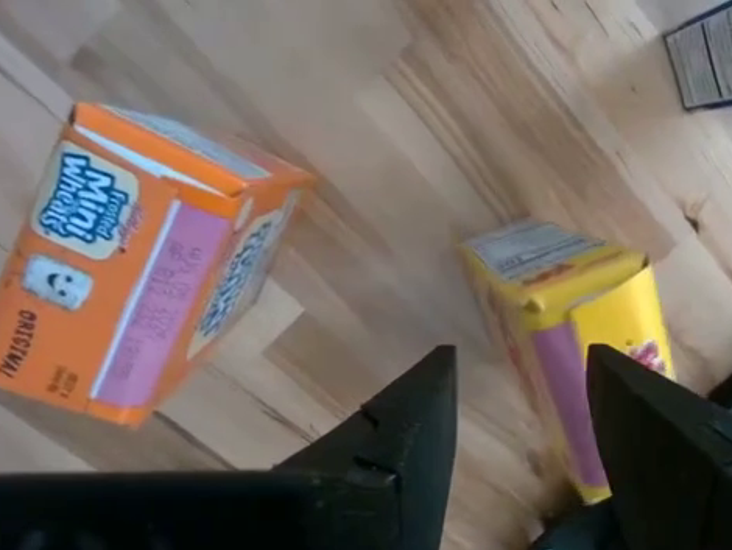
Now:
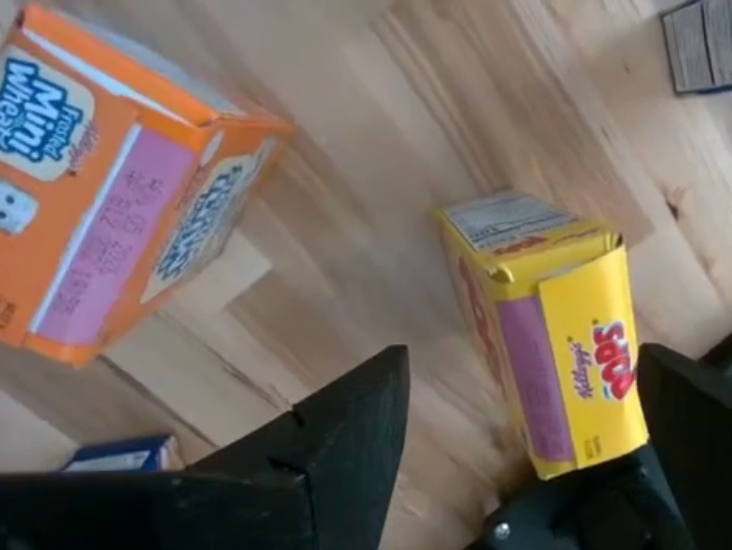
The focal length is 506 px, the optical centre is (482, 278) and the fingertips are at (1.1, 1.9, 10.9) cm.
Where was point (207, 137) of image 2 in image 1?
[240, 205]
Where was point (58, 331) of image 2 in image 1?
[116, 395]
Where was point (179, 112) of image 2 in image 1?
[214, 186]
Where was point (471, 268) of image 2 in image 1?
[501, 300]
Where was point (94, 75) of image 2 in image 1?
[137, 160]
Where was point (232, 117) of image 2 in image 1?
[260, 181]
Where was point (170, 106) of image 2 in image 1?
[205, 181]
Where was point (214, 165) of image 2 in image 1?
[246, 228]
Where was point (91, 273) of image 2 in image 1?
[142, 339]
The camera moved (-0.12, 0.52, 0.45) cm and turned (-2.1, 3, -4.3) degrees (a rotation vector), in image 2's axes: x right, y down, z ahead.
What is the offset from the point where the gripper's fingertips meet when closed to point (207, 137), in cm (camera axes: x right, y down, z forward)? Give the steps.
In image 1: (240, 205)
Lens distortion: small
Without the rotation = (240, 205) rotated by (2.1, -3, 4.3) degrees = (212, 164)
Shift in y = 164 - 137 = 27 px
Pixels from centre = 164 - 278 = -114 px
Depth = (focal length * move down - pixels from centre * move ahead) / shift = (506 * 0.52 - (-114) * 0.45) / 27 = (263.12 - (-51.3)) / 27 = 314.42 / 27 = 11.6 cm
Right of the camera = (x - centre x) * depth / focal length = (207 - 482) * 11.6 / 506 = -6.3 cm
Down from the camera = (y - centre y) * depth / focal length = (137 - 278) * 11.6 / 506 = -3.2 cm
Offset = (right, down, depth) - fingertips = (-6.3, -3.2, 11.6) - (1.1, 1.9, 10.9) = (-7.4, -5.1, 0.7) cm
Between the fingers? no
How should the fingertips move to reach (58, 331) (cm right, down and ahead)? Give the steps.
In image 1: (116, 395)
Lens distortion: small
Without the rotation = (116, 395) rotated by (2.1, -3, 4.3) degrees = (69, 350)
Shift in y = 350 - 331 = 19 px
Pixels from centre = 350 - 278 = 72 px
Depth = (focal length * move down - pixels from centre * move ahead) / shift = (506 * 0.52 - 72 * 0.45) / 19 = (263.12 - 32.4) / 19 = 230.72 / 19 = 12.1 cm
Right of the camera ~ -10.3 cm
Down from the camera ~ 1.3 cm
Offset = (right, down, depth) - fingertips = (-10.3, 1.3, 12.1) - (1.1, 1.9, 10.9) = (-11.4, -0.6, 1.2) cm
Between the fingers? no
